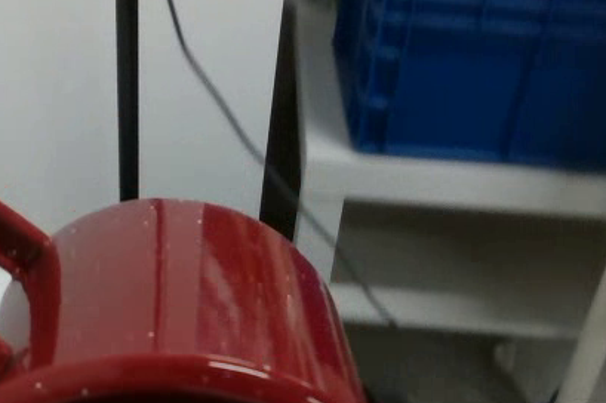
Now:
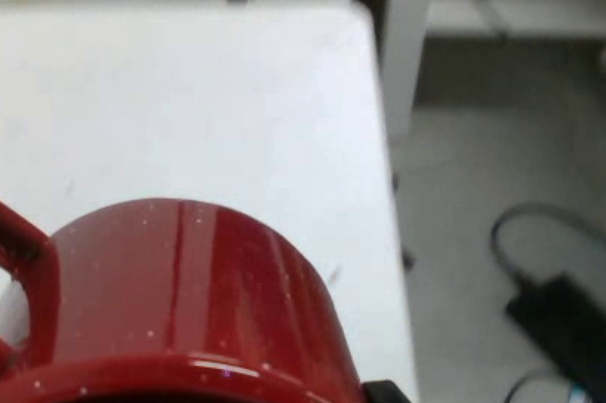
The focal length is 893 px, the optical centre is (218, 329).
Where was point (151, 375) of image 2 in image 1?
moved
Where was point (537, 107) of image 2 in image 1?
[434, 398]
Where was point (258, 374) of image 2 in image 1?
moved
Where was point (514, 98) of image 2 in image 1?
[413, 387]
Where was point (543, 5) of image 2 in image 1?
[435, 302]
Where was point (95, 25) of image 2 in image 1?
out of view
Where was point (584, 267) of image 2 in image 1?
out of view
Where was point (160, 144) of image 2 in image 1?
out of view
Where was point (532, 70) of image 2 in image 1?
[429, 362]
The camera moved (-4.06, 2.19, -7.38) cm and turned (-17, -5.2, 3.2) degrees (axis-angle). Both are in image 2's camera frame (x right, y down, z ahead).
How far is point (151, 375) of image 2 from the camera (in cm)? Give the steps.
Match in image 1: it moved, so can't triangulate
Estimated depth ≈ 12.4 cm
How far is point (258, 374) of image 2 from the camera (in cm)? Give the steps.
Match in image 1: it moved, so can't triangulate
Estimated depth ≈ 12.7 cm
